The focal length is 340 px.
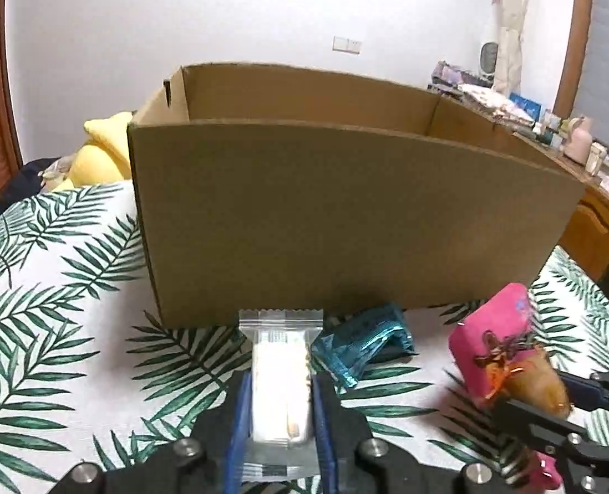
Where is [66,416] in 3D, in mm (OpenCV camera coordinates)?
(-121, 82, 125)

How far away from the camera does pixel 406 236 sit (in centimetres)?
18.2

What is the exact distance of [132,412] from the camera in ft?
0.452

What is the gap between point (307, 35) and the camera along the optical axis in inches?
65.32

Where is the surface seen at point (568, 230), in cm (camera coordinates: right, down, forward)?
(110.0, -11.7, 110.6)

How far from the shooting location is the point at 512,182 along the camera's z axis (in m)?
0.175

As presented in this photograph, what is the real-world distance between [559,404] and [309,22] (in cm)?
201.0

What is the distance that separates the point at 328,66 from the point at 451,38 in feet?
2.944

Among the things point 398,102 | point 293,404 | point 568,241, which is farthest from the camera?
point 568,241

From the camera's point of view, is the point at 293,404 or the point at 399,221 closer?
the point at 293,404

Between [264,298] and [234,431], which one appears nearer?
[234,431]

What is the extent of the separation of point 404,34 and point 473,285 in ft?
6.910

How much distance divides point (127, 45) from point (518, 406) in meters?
2.011

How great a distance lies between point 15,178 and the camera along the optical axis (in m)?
0.718

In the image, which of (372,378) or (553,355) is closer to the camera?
(372,378)

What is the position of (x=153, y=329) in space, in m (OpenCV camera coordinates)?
(-0.089, 0.047, 0.183)

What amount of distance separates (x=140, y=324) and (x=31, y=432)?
0.310 feet

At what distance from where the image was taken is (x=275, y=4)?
1.506 metres

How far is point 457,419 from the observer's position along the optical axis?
160 mm

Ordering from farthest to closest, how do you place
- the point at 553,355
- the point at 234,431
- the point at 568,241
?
the point at 568,241 → the point at 553,355 → the point at 234,431

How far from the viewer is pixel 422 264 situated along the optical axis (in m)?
0.201

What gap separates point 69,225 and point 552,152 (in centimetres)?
178.7

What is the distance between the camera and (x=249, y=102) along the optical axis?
33.1 cm
